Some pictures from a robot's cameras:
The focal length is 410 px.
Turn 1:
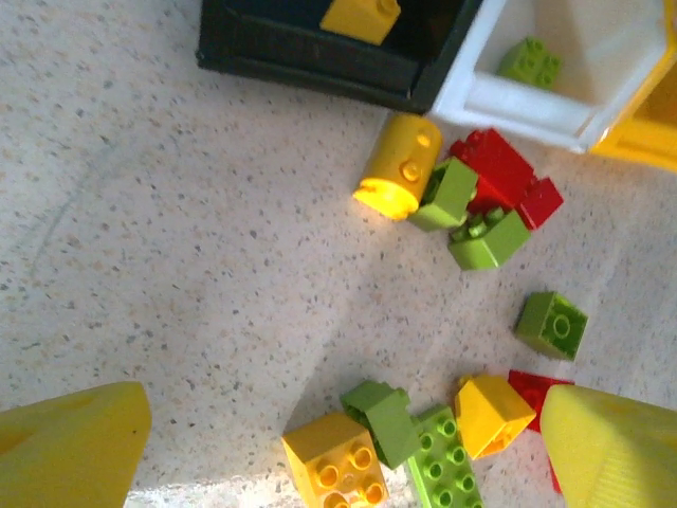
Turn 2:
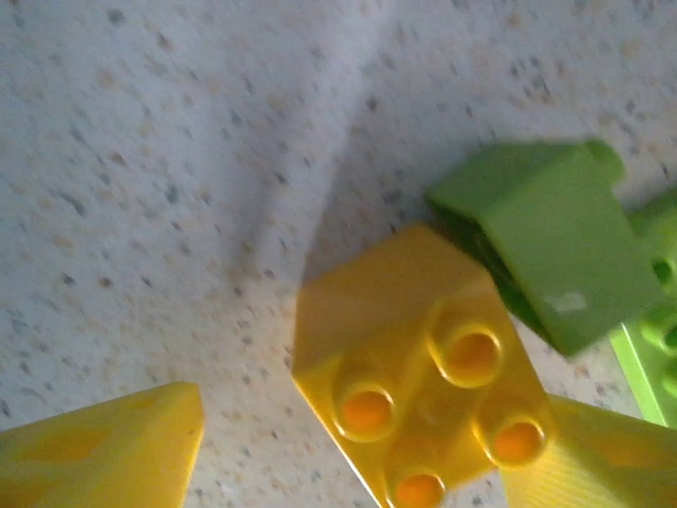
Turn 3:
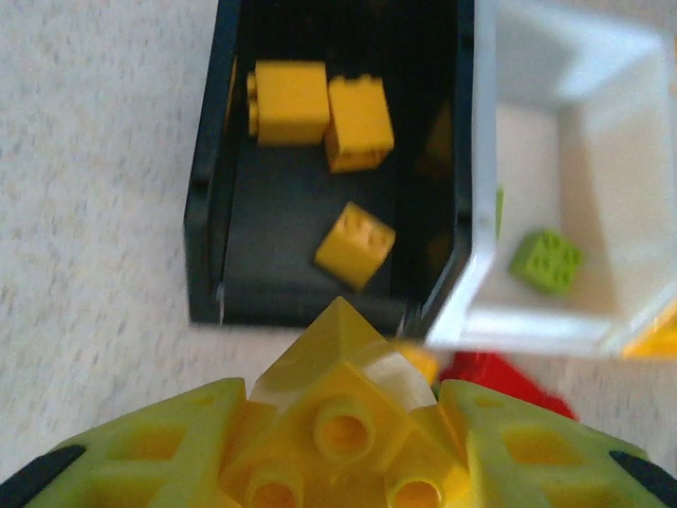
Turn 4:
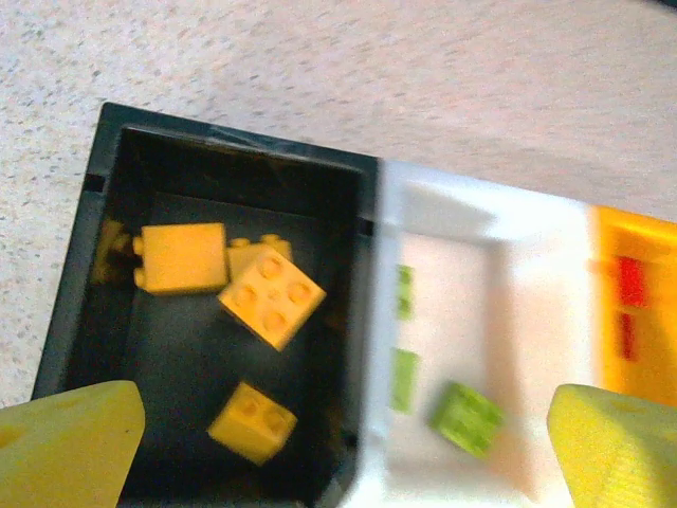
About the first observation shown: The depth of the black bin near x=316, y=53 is 191 mm.
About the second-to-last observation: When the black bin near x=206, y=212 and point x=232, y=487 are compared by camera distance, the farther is the black bin near x=206, y=212.
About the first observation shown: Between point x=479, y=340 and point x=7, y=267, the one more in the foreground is point x=7, y=267.
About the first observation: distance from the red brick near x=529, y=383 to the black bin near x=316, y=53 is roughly 218 mm
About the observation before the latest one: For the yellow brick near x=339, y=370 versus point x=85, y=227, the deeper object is point x=85, y=227.
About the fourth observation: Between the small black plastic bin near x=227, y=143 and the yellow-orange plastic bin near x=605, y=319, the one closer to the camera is the small black plastic bin.
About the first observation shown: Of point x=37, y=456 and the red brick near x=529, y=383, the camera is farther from the red brick near x=529, y=383.
